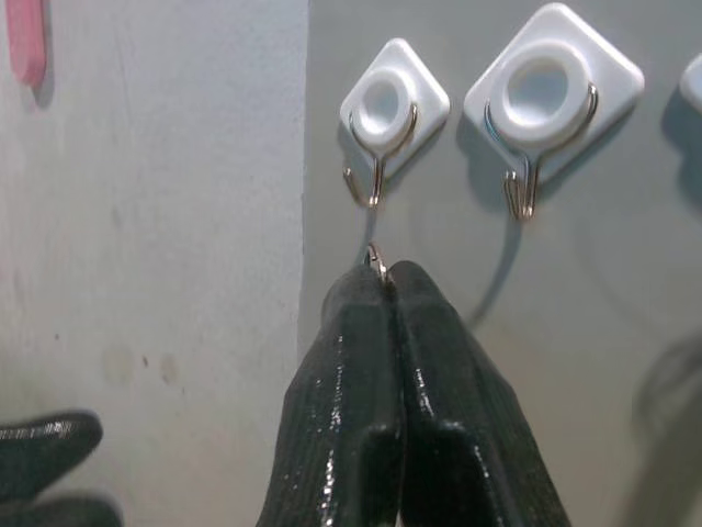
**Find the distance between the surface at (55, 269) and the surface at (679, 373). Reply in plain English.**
About 0.540m apart.

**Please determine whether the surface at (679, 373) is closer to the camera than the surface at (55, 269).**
yes

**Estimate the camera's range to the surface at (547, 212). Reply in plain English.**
About 0.139m from the camera.

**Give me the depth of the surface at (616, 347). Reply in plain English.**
0.127m from the camera.

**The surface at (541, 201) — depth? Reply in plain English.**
Close to 0.140m.

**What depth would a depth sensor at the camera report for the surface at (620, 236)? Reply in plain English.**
Maybe 0.126m.

